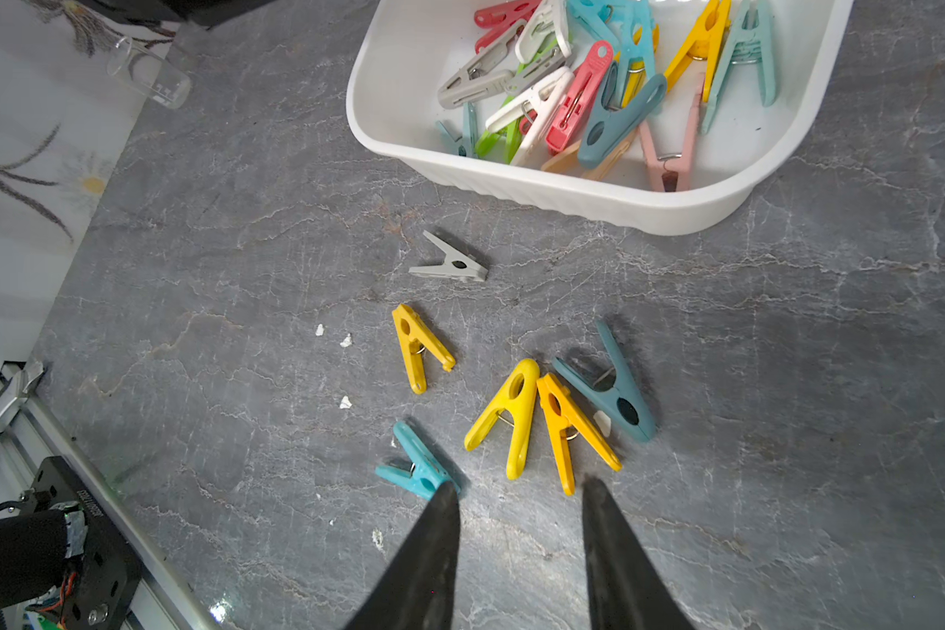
An arrow drawn on the photo from the dark teal clothespin @ (611,385) to the grey clothespin @ (451,265) points which way horizontally, right or left? -> left
If a strip of tape covers one side edge of the picture far enough to hide the yellow clothespin @ (414,345) but not the dark teal clothespin @ (611,385), which edge is it on: right or left? -> left
Sweeping right in the camera image, does the gripper travel toward or away from the yellow clothespin @ (414,345)? -> away from
